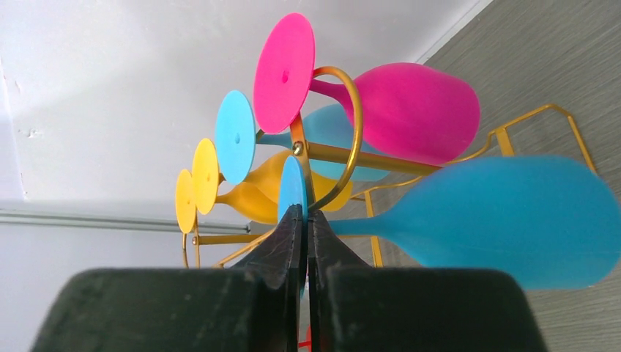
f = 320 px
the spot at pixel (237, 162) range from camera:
10.1 inches.
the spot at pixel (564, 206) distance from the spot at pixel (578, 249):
0.8 inches.
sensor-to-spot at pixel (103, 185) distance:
30.2 inches.
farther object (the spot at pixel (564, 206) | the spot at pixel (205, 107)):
The spot at pixel (205, 107).
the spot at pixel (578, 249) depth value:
5.7 inches.
